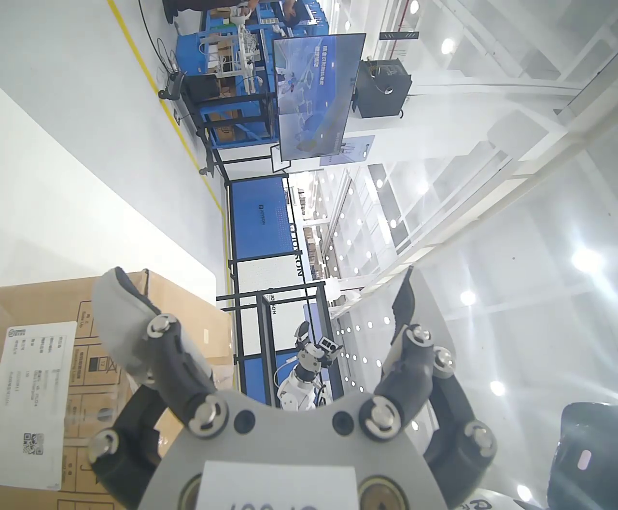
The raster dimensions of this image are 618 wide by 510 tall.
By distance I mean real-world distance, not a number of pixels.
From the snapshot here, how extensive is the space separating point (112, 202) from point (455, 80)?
14.082 ft

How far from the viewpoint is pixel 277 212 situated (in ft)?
12.164

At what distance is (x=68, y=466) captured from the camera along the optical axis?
0.514ft

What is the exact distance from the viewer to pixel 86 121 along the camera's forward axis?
1.039 metres

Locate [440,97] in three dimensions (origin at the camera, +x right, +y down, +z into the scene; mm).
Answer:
(2065, -2299, 3143)

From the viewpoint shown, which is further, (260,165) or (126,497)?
(260,165)

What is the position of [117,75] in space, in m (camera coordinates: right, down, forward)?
(-1.064, -1.098, 1.278)

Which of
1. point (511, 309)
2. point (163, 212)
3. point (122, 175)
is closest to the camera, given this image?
point (122, 175)

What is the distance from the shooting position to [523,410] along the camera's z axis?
12.211ft

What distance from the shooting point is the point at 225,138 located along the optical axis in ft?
9.936

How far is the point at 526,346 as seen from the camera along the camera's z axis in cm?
388.9

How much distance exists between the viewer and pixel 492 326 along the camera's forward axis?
4.370 meters

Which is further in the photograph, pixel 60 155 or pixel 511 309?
pixel 511 309

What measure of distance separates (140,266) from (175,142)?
6.749ft

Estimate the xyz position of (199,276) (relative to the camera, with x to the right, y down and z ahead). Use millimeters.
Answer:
(-311, 58, 745)

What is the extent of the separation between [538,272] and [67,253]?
18.948 ft

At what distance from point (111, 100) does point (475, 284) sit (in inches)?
237.33

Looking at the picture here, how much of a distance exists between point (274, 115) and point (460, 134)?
317.2cm

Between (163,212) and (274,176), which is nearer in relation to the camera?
(163,212)

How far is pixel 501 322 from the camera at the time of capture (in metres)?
4.257

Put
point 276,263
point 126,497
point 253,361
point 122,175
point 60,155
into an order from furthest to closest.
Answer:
point 276,263 > point 253,361 > point 122,175 > point 60,155 > point 126,497

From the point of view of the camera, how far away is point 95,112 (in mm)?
1098

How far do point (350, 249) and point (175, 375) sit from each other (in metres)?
6.526
